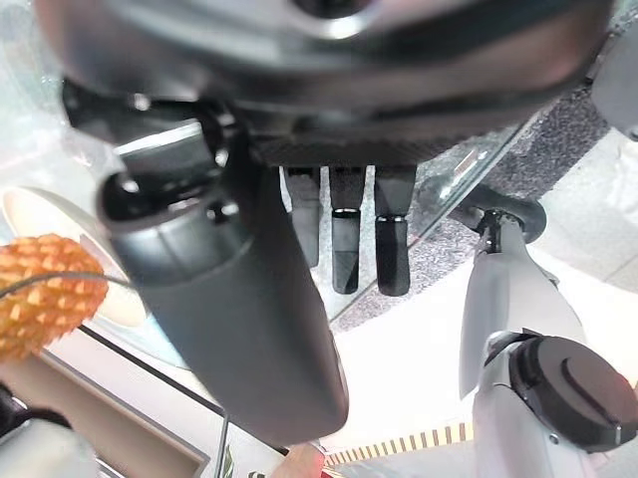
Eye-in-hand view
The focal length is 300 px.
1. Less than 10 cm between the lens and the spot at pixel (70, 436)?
no
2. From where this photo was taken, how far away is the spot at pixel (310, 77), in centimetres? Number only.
4.3
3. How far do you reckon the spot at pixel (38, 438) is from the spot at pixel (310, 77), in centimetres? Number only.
22.0
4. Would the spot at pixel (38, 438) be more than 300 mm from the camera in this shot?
no
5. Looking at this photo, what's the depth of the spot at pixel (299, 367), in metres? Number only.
0.068
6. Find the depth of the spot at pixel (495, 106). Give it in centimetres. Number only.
4.8
